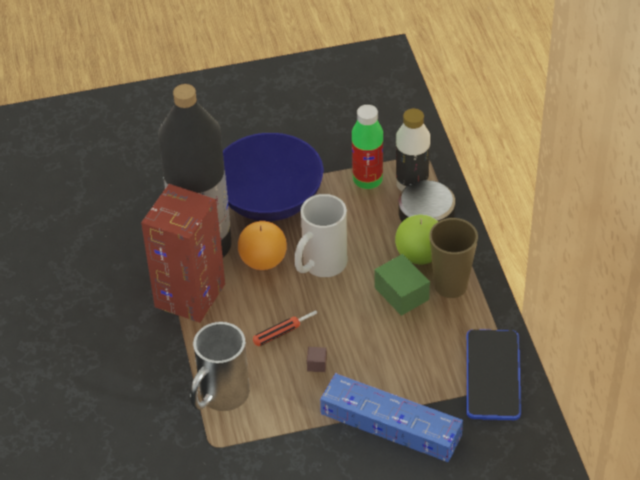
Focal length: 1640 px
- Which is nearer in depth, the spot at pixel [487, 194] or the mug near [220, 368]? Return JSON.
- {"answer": "mug near [220, 368]"}
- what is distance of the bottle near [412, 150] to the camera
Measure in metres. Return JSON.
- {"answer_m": 2.45}
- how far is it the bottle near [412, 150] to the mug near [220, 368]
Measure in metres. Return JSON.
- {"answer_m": 0.49}
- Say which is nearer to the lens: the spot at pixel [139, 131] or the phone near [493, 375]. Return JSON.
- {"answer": "phone near [493, 375]"}
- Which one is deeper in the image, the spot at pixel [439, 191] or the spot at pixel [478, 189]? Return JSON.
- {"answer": "spot at pixel [478, 189]"}
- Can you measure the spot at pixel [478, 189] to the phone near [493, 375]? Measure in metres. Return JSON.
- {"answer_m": 1.49}
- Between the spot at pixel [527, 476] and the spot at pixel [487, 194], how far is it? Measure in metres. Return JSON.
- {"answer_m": 1.60}
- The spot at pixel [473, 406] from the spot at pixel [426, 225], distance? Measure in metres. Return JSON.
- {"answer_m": 0.29}
